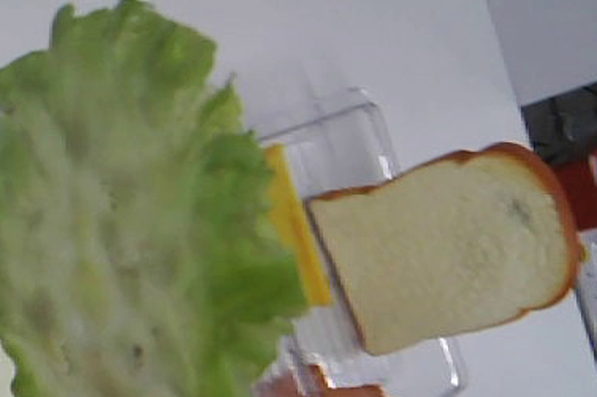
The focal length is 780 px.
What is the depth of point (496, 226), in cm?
42.6
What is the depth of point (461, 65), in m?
0.642
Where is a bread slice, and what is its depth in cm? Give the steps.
Location: (461, 244)
Endpoints: (339, 282), (568, 209)
Size in the image = sqrt((568 - 339)^2 + (282 - 209)^2) = 240 px
Actual size ≈ 13.5 cm
Distance = focal length * actual size / size in the image = 780 * 13.5 / 240 = 43.9 cm
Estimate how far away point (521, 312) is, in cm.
43.4
